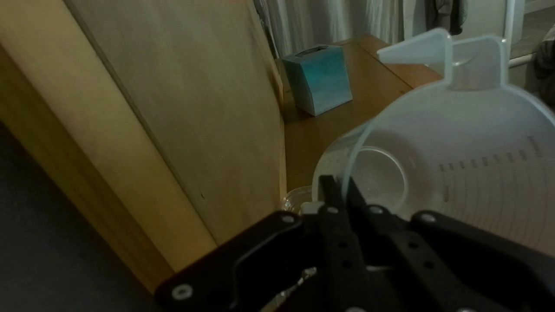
- distance camera the point at (520, 180)
Tell me briefly.
- 7.5 inches, roughly.
- What's the camera depth reading for the point at (205, 12)? Tell me briefly.
- Approximately 13.7 inches.
- I need to know which of the point at (135, 110) and the point at (201, 66) is farther from the camera. Answer in a sentence.
- The point at (201, 66) is the more distant one.
- Which is at less depth: the point at (273, 147) or the point at (253, 245)? Answer in a sentence.
- That would be the point at (253, 245).
- distance camera the point at (25, 37)
Tell me briefly.
- 4.3 inches or so.
